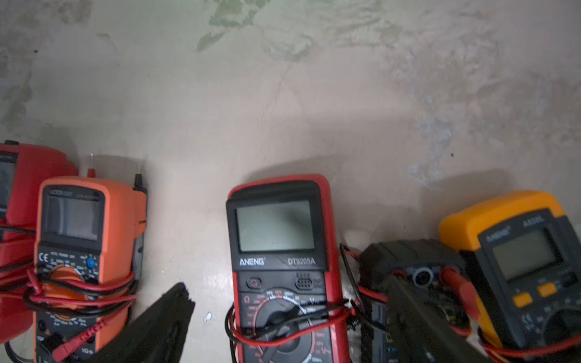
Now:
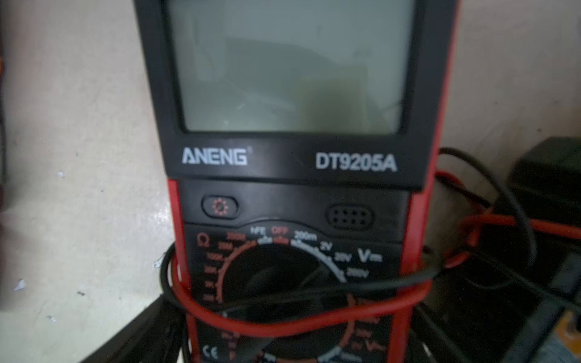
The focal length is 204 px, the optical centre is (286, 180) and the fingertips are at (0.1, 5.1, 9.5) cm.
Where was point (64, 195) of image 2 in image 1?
[163, 282]
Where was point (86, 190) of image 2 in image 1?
[173, 279]
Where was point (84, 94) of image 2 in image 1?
[175, 233]
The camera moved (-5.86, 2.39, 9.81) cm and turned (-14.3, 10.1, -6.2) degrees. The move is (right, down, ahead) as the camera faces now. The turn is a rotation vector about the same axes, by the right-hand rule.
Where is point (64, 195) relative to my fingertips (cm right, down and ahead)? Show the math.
Same point in image 1: (163, 282)
Lens distortion: small
Corrected for the turn = (163, 282) rotated by (14.3, -10.1, 6.2) degrees = (113, 217)
Parallax in x = 113 - 64 = 49 px
Pixels from centre = 113 - 286 = -173 px
Depth = (focal length × move right - pixels from centre × move ahead) / parallax = (204 × (-5.86) - (-173) × 9.81) / 49 = (-1195.44 - (-1697.13)) / 49 = 501.69 / 49 = 10.2 cm
Right of the camera = (x - centre x) × depth / focal length = (64 - 286) × 10.2 / 204 = -11.1 cm
Down from the camera = (y - centre y) × depth / focal length = (195 - 180) × 10.2 / 204 = 0.8 cm
Offset = (right, down, depth) - fingertips = (-11.1, 0.8, 10.2) - (0.1, 5.1, 9.5) = (-11.2, -4.3, 0.7) cm
If I closed now, would that point be between the fingertips? no
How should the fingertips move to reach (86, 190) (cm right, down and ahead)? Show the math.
Same point in image 1: (173, 279)
Lens distortion: small
Corrected for the turn = (173, 279) rotated by (14.3, -10.1, 6.2) degrees = (124, 215)
Parallax in x = 124 - 86 = 38 px
Pixels from centre = 124 - 286 = -162 px
Depth = (focal length × move right - pixels from centre × move ahead) / parallax = (204 × (-5.86) - (-162) × 9.81) / 38 = (-1195.44 - (-1589.22)) / 38 = 393.78 / 38 = 10.4 cm
Right of the camera = (x - centre x) × depth / focal length = (86 - 286) × 10.4 / 204 = -10.2 cm
Down from the camera = (y - centre y) × depth / focal length = (190 - 180) × 10.4 / 204 = 0.5 cm
Offset = (right, down, depth) - fingertips = (-10.2, 0.5, 10.4) - (0.1, 5.1, 9.5) = (-10.3, -4.6, 0.9) cm
If I closed now, would that point be between the fingertips? no
